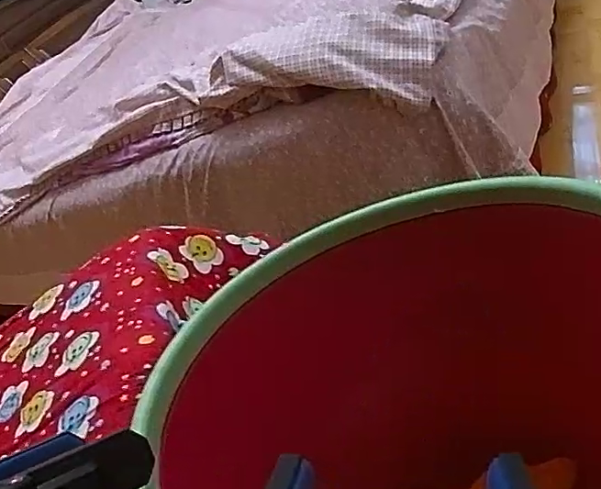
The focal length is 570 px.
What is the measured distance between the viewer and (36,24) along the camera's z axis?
2.470 meters

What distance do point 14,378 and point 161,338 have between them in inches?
6.03

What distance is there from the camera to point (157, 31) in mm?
2063

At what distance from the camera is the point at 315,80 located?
2.463 feet

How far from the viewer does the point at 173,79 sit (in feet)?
3.261

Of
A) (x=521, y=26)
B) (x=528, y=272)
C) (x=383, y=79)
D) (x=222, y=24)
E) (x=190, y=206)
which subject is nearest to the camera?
(x=528, y=272)

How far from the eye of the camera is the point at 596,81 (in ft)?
4.656

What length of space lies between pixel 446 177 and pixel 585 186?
541 millimetres

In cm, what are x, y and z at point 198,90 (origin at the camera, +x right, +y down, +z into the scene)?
(-17.2, -25.4, 89.8)

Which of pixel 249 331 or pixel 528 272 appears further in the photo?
pixel 249 331

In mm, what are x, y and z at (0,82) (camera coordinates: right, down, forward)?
(-1395, -778, 2264)

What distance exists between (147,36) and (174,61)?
3.001 feet

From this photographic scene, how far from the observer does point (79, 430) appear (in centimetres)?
29.1

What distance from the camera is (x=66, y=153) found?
118.7 cm

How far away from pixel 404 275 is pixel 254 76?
1.935ft

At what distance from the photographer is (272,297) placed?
298 mm

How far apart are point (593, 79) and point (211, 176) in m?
1.161

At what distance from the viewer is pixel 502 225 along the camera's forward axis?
26.8 cm

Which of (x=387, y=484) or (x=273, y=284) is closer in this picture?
(x=273, y=284)

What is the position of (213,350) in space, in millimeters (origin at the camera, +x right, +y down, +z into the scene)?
(-44, 51, 277)

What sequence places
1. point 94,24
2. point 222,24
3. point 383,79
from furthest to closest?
point 94,24
point 222,24
point 383,79

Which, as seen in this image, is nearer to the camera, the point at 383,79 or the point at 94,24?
the point at 383,79

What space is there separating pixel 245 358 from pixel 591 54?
5.605 ft
